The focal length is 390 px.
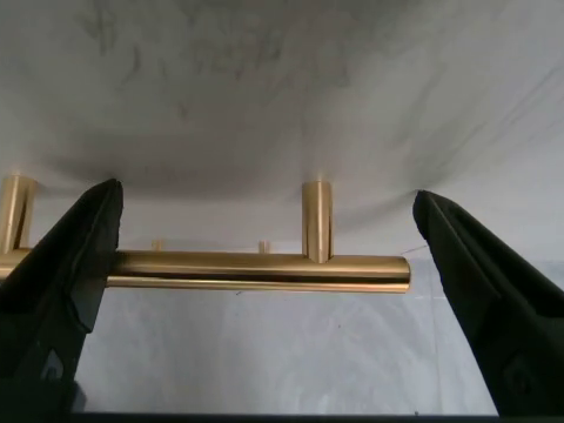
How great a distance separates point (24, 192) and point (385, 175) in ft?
0.432

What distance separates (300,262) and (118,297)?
0.392m

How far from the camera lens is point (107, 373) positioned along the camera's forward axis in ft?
1.537

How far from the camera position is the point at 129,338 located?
46.5 centimetres

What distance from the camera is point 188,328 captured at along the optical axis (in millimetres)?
471

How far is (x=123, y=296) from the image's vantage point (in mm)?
454

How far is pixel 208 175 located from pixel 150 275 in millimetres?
41

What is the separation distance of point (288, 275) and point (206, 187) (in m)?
0.051

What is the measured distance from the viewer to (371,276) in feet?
0.436

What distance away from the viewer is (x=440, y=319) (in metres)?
0.468

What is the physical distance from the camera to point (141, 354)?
1.541 feet

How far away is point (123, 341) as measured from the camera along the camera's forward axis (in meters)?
0.464

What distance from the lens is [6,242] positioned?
0.124 meters

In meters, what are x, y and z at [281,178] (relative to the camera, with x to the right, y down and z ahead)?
(-0.001, -0.012, 0.133)

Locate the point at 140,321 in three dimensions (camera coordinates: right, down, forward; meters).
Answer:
(-0.176, 0.136, 0.461)

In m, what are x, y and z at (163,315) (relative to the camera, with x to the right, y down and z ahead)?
(-0.147, 0.129, 0.464)
